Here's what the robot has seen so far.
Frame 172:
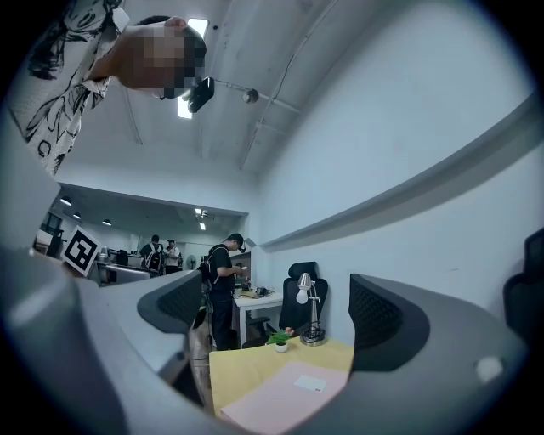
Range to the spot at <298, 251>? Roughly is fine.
146 cm
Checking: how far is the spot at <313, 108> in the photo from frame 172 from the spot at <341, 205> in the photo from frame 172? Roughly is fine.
126 cm
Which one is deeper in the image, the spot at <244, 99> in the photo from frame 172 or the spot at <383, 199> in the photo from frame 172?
The spot at <244, 99> in the photo from frame 172
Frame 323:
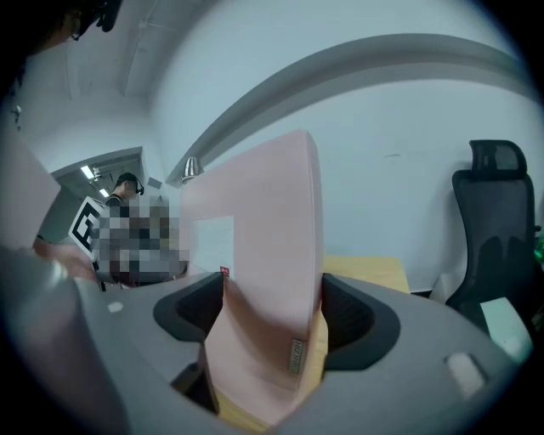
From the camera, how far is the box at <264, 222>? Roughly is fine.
8 cm
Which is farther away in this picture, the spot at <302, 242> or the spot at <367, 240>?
The spot at <367, 240>
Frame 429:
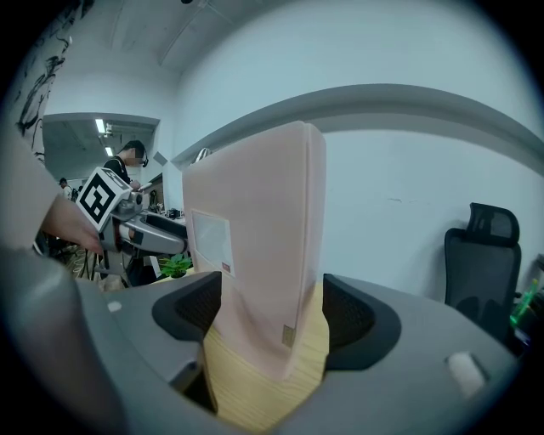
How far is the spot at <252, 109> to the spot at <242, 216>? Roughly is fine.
83 cm
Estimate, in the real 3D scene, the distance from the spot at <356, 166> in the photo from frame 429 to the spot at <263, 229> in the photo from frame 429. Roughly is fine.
67 cm
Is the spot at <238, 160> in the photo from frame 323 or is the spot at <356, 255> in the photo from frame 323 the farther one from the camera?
The spot at <356, 255> in the photo from frame 323
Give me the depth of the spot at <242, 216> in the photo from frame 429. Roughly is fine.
8 cm
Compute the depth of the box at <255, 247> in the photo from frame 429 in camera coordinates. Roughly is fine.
8 cm
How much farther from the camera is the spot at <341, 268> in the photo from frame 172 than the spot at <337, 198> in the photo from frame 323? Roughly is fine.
27 cm
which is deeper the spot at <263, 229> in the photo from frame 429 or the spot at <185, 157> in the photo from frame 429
The spot at <185, 157> in the photo from frame 429
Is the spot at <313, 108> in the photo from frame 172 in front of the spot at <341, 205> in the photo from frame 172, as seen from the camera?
No
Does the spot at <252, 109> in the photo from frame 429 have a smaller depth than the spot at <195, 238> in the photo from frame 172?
Yes
